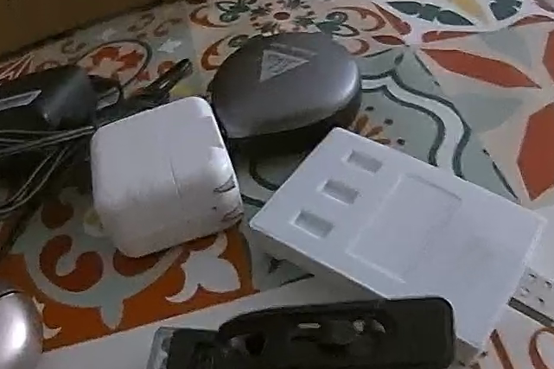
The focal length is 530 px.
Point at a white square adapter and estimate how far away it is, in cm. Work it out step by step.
Position in the image: (165, 187)
Opposite edges: (93, 200), (228, 155)
Span in pixels = sqrt((228 - 93)^2 + (200 - 155)^2) = 142 px
True span: about 4.3 cm
Distance = focal length * true span / span in pixels = 530 * 4.3 / 142 = 16.0 cm
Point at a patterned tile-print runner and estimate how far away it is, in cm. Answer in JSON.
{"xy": [550, 50], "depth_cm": 20.6}
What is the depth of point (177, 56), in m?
0.242
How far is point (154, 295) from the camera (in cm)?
16.7
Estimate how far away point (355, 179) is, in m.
0.159
